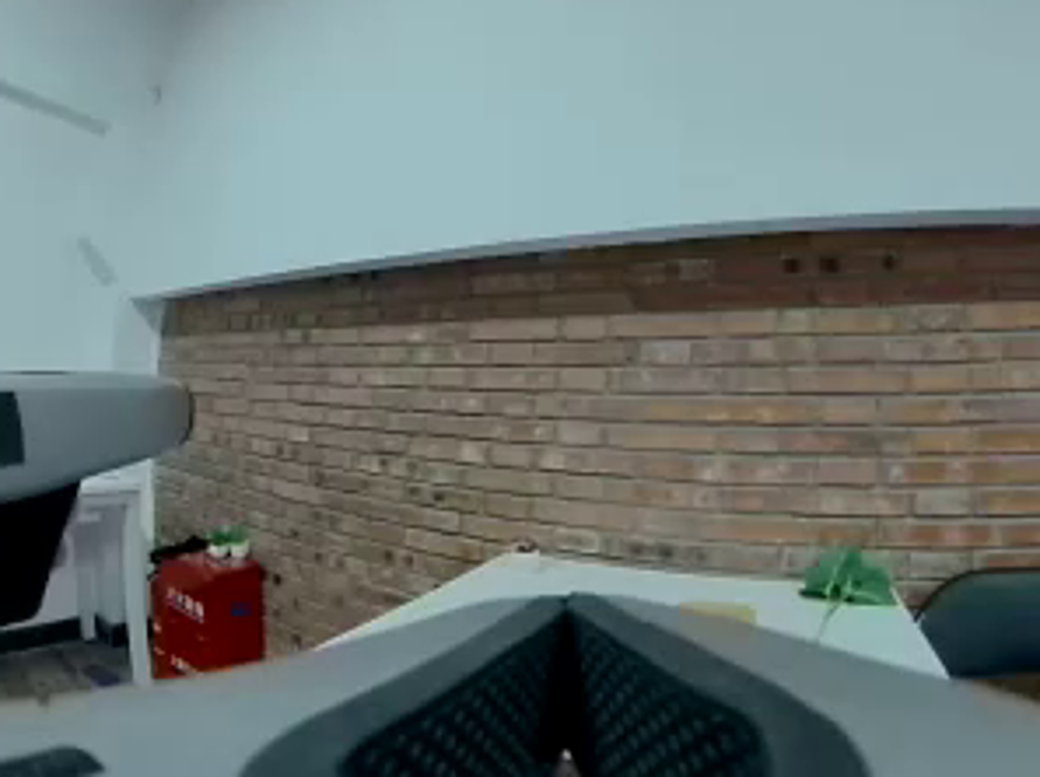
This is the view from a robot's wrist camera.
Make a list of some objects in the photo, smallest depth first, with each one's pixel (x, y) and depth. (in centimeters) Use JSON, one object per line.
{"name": "green leafy object", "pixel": [835, 575], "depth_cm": 77.3}
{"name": "red box", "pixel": [208, 614], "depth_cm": 127.7}

